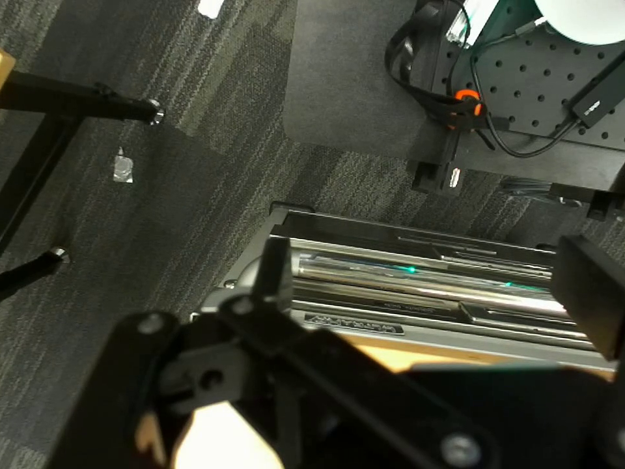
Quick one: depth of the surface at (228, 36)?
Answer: From where the picture was taken, the surface at (228, 36) is about 1.23 m away.
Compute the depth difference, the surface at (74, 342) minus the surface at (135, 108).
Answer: The additional distance from the camera to the surface at (74, 342), beyond the surface at (135, 108), is 0.34 m.
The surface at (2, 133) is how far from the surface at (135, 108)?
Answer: The estimated distance from the surface at (2, 133) to the surface at (135, 108) is 0.48 m.
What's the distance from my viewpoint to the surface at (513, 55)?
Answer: The camera is separated from the surface at (513, 55) by 0.41 m.
